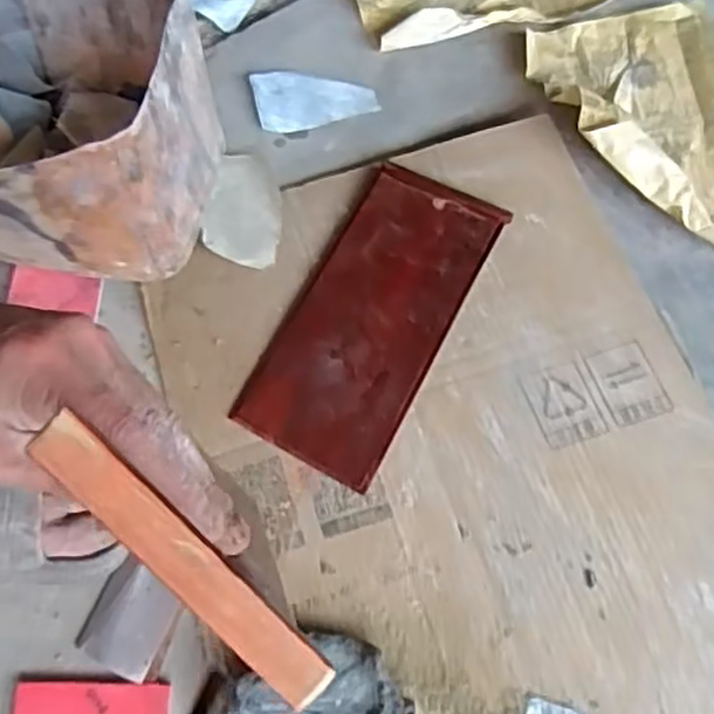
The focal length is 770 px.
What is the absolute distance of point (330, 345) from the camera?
0.599m

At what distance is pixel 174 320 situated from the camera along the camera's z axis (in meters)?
0.613

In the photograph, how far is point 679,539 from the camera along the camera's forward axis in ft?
1.898

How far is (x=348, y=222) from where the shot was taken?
2.073 ft

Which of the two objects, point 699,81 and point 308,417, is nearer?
point 308,417

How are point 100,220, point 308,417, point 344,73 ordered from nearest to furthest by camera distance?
point 100,220 → point 308,417 → point 344,73

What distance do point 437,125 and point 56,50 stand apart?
339mm

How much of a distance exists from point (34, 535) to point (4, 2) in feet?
1.321

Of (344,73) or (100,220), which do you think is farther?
(344,73)

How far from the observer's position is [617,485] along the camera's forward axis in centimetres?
58.7

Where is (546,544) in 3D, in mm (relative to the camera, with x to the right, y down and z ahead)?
(126, 124, 571)

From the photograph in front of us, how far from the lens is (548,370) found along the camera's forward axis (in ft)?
1.999

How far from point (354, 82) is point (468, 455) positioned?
0.354 meters

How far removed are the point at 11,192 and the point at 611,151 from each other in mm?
467

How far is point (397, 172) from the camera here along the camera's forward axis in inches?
25.33

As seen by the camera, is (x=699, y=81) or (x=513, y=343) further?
(x=699, y=81)

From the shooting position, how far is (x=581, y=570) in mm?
569

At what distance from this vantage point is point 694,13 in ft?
2.416

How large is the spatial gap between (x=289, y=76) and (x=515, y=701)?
52.9 centimetres

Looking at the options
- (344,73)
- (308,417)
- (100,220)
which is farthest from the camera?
(344,73)

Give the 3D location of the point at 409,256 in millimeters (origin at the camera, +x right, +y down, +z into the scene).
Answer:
(40, -83, 619)

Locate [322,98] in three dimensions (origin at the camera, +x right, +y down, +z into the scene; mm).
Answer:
(-33, -240, 689)

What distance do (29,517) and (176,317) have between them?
184mm
